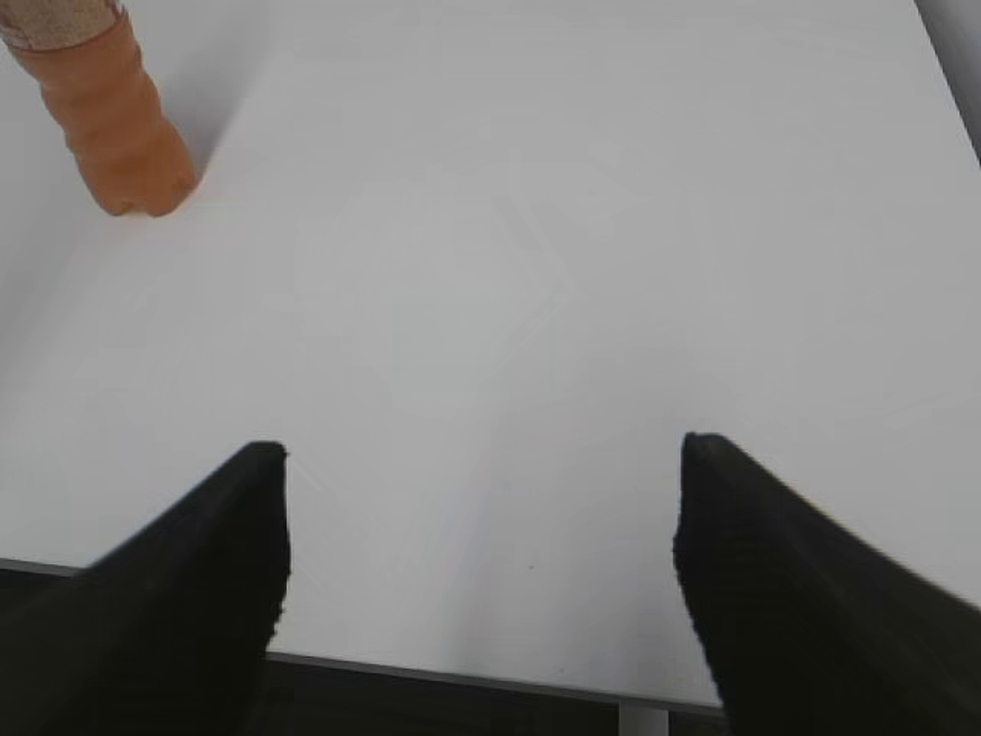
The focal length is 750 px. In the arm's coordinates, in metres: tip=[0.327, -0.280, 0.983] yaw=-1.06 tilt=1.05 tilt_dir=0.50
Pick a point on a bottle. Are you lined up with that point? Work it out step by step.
Bottle: at (77, 46)
Where the gripper would land, going straight down: (464, 726)
Gap right in the image ≈ -0.193 m
Gap up in the image ≈ 0.289 m
Image right, in the arm's axes = (cos(yaw), sin(yaw)) = (cos(-1.06), sin(-1.06)) = (0.489, -0.872)
Image up, in the arm's axes = (-sin(yaw), cos(yaw)) = (0.872, 0.489)
Move = gap right × image right + gap up × image up = -0.193 × (0.489, -0.872) + 0.289 × (0.872, 0.489) = (0.158, 0.310) m
Target = tip + move = (0.327, -0.280) + (0.158, 0.310) = (0.485, 0.030) m
Distance to move = √(0.158² + 0.310²) = 0.348 m
Lined up (within 0.02 m)? 0.348 ≥ 0.02, so no
